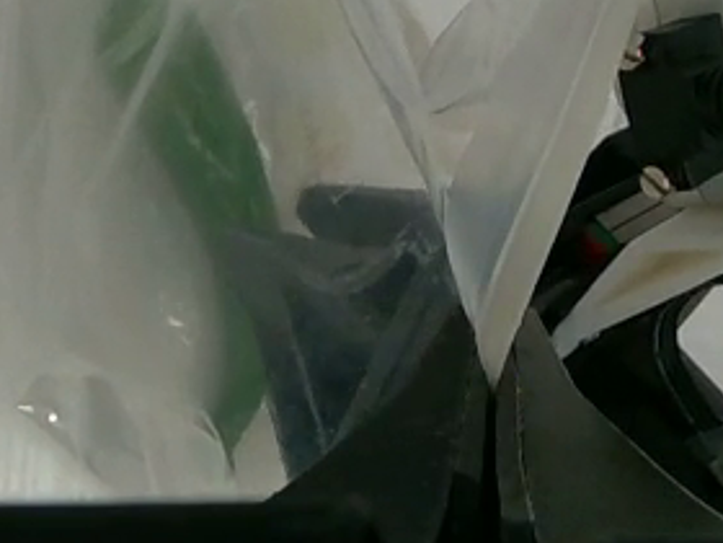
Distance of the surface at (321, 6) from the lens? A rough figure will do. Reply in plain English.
The depth of the surface at (321, 6) is 360 mm.
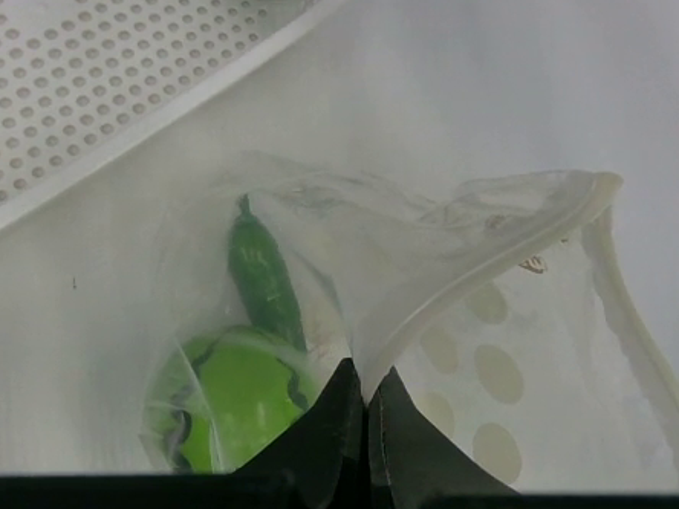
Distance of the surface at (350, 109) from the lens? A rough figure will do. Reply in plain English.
The depth of the surface at (350, 109) is 439 mm.
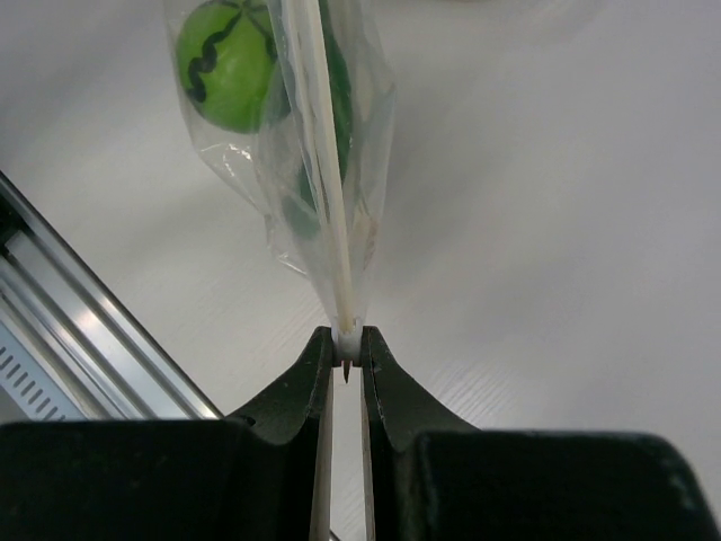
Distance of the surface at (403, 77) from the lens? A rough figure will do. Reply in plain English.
The depth of the surface at (403, 77) is 399 mm.
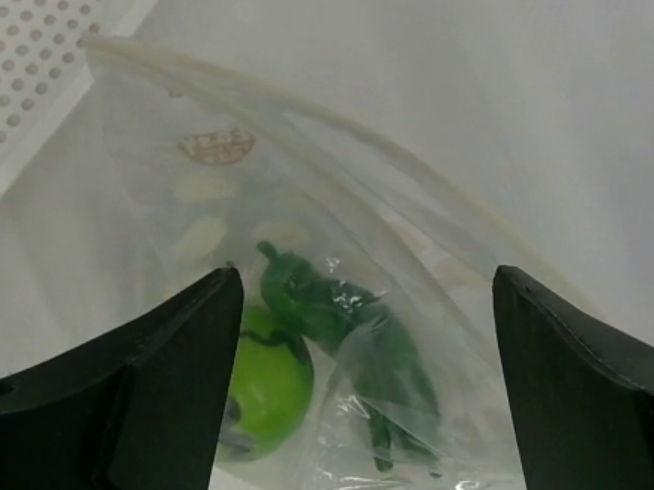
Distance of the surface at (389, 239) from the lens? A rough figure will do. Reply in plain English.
The depth of the surface at (389, 239) is 388 mm.
